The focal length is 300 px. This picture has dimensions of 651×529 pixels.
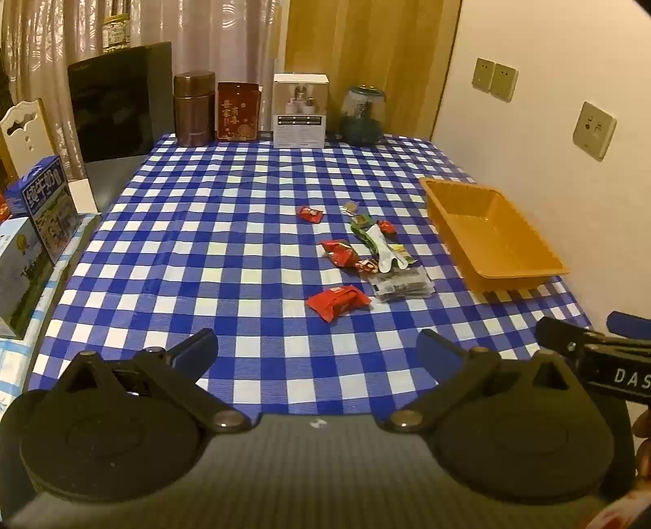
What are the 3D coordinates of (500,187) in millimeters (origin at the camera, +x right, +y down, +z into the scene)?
(463, -175, 648)

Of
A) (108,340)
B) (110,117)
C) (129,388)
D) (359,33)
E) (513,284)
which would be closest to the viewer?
(129,388)

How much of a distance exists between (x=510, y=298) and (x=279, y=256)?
0.378 meters

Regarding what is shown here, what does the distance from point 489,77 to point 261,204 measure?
26.72 inches

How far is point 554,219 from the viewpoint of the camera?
1.587ft

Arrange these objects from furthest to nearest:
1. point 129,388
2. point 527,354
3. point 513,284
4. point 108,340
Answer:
point 513,284
point 527,354
point 108,340
point 129,388

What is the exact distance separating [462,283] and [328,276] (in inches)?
8.40

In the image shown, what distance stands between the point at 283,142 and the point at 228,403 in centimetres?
65.6

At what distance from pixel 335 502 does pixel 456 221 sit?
0.621 meters

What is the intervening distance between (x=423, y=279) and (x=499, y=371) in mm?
341

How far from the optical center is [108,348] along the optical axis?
287 millimetres

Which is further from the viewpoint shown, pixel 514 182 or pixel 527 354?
pixel 514 182

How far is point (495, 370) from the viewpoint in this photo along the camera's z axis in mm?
78

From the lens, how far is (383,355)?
1.096ft

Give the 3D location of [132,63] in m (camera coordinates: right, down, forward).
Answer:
(-0.570, -0.601, 0.667)

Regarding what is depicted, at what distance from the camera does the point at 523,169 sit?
56.0 cm

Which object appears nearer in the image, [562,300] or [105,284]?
[105,284]

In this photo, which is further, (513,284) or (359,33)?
(359,33)

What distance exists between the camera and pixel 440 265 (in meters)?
0.465

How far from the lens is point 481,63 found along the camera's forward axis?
2.032ft

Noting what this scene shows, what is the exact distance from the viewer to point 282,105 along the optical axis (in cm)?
68.4

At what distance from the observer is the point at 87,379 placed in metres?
0.069

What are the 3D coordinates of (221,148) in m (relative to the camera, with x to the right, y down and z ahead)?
(-0.246, -0.281, 0.728)
